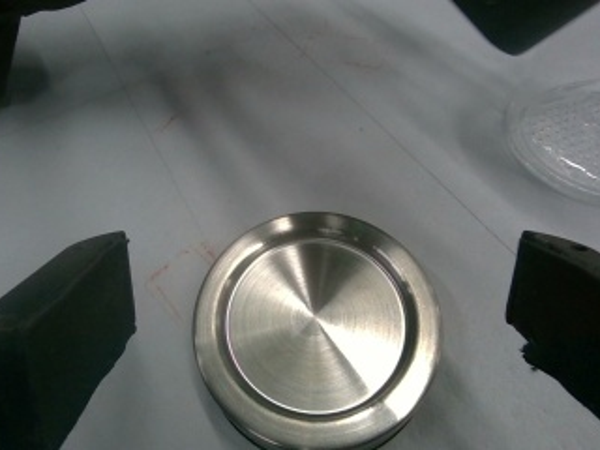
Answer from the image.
* **depth order the round brushed-metal lid @ column 317, row 325 vs point column 278, row 60 - farther:** point column 278, row 60
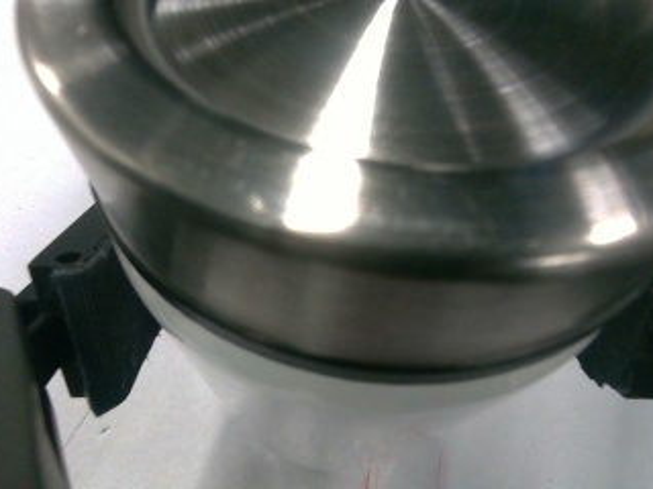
* **depth order point column 139, row 465 vs point column 9, row 392 - farther:** point column 139, row 465
